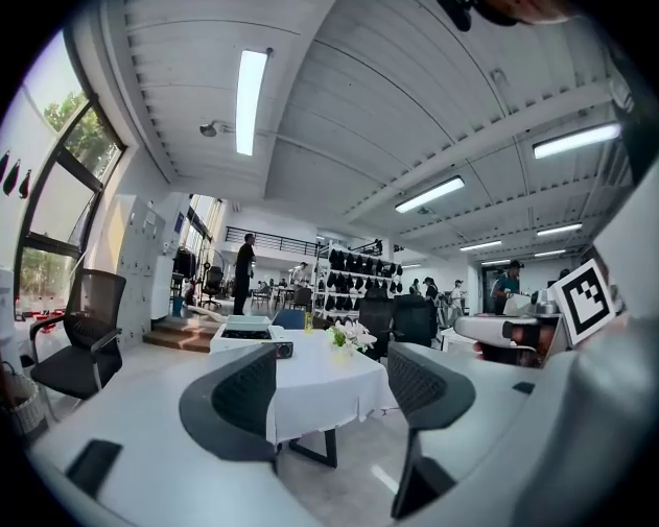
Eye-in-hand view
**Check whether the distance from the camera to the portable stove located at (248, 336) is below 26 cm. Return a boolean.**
False

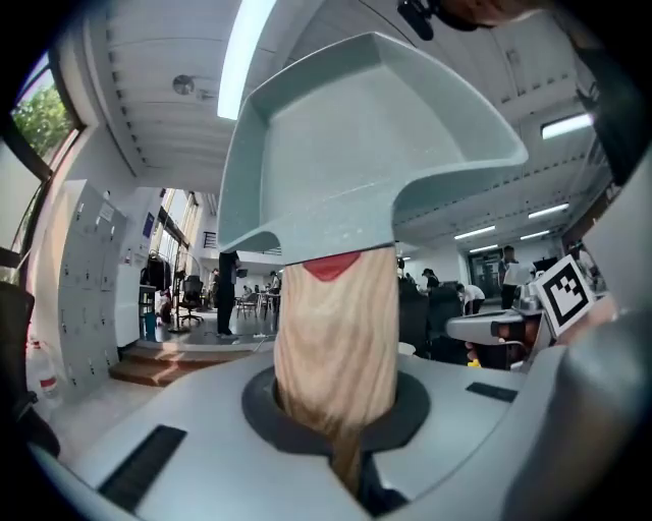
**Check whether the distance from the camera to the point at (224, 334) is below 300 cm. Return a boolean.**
True

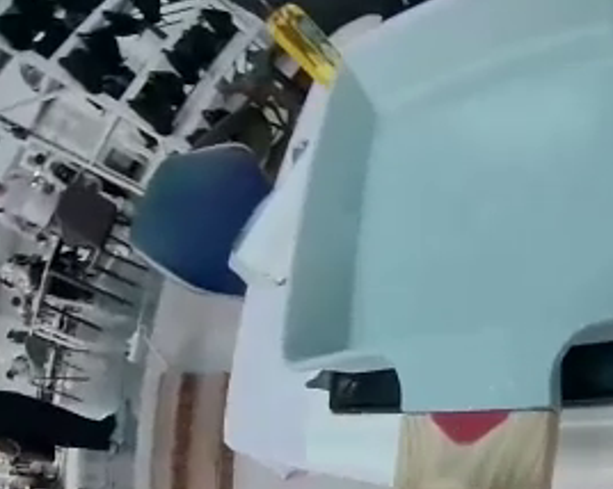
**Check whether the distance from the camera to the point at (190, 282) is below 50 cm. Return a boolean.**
False

